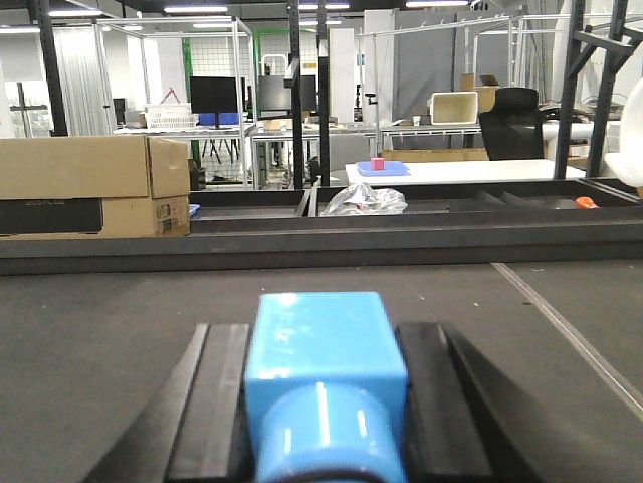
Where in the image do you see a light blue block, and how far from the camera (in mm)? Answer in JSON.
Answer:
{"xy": [322, 347], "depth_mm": 90}

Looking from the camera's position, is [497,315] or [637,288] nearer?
[497,315]

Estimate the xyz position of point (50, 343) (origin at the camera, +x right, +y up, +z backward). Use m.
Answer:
(-0.419, -0.183, -0.776)

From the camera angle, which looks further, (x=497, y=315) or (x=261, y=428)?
(x=497, y=315)

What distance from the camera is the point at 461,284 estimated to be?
0.944 meters

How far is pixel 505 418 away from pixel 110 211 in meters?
1.086

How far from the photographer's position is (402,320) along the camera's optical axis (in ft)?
2.640

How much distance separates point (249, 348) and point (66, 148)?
1.077 m

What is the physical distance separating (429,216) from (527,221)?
25.2cm

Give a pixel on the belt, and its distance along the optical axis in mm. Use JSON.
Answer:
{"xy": [99, 321], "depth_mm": 845}

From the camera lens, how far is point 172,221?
1165 mm

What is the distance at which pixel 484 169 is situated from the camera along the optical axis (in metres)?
2.367

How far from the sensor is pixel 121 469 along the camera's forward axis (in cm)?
7.2

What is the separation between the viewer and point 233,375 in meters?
0.090

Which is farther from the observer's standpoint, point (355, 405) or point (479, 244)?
point (479, 244)

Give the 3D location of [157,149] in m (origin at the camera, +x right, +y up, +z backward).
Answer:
(-0.353, 0.164, -1.073)

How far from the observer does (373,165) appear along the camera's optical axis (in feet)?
7.807

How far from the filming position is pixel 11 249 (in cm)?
104.2

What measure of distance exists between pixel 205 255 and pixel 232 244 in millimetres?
65
